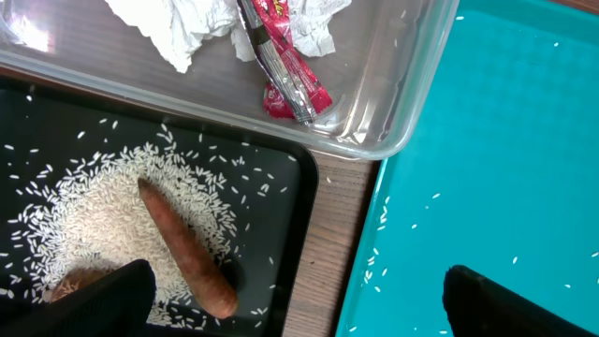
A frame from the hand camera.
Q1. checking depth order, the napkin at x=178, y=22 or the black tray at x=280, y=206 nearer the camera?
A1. the napkin

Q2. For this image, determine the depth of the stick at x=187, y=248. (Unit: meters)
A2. 0.230 m

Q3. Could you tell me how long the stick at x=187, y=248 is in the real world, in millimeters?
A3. 124 mm

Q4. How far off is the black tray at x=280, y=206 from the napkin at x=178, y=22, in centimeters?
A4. 15.3 cm

